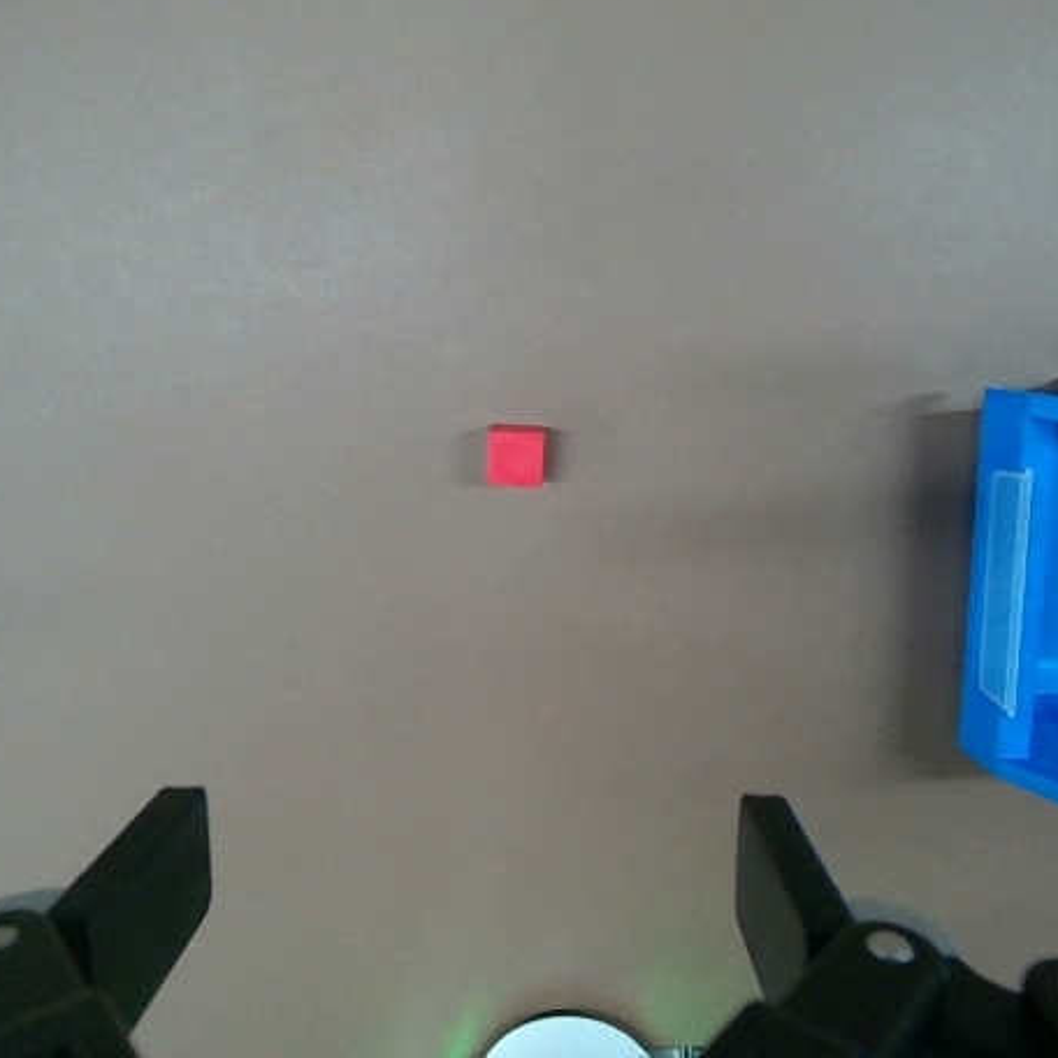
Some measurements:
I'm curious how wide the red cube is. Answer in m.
around 0.035 m

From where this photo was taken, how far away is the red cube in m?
around 0.563 m

